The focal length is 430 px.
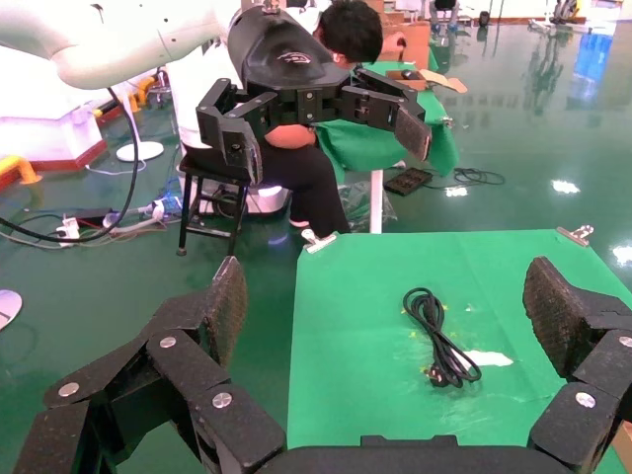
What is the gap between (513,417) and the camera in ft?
1.69

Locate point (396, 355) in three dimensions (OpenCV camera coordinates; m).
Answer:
(0.117, 0.171, 0.613)

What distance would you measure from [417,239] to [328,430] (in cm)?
42.3

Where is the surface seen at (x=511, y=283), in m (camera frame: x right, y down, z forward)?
(0.336, 0.081, 0.713)

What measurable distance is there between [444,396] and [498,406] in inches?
2.68

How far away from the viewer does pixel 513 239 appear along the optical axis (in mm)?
815

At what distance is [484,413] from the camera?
1.719 feet

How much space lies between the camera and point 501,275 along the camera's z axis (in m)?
0.73

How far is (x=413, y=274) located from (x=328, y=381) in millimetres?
263

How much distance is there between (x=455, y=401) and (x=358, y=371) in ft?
0.44

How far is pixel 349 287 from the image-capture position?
2.420 ft

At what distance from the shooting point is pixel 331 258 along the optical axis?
0.81 meters

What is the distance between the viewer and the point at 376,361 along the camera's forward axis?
60.6 cm

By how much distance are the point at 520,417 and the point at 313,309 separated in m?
0.34

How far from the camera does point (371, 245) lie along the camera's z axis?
32.61 inches

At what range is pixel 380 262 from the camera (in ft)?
2.58

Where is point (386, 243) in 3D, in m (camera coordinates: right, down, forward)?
(0.138, 0.012, 0.828)
